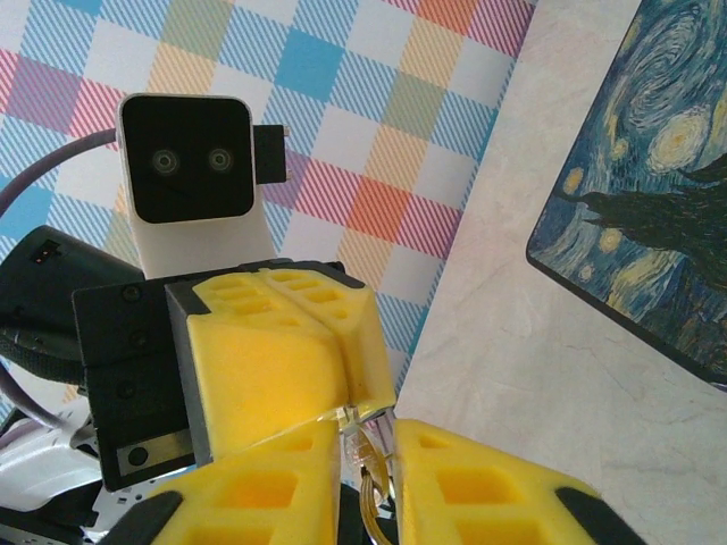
**Question:** Quick one: depth of the spot at (462, 282)? Roughly is fine. Answer in a sentence.
**Answer:** In camera coordinates, the spot at (462, 282) has a depth of 24 inches.

**Question:** Quick one: depth of the spot at (294, 111)? Roughly is fine. Answer in a sentence.
**Answer:** In camera coordinates, the spot at (294, 111) has a depth of 27 inches.

**Question:** Quick one: depth of the spot at (428, 399)? Roughly is fine. Answer in a sentence.
**Answer:** In camera coordinates, the spot at (428, 399) has a depth of 24 inches.

**Question:** Quick one: depth of the spot at (702, 279)? Roughly is fine. Answer in a sentence.
**Answer:** In camera coordinates, the spot at (702, 279) has a depth of 7 inches.

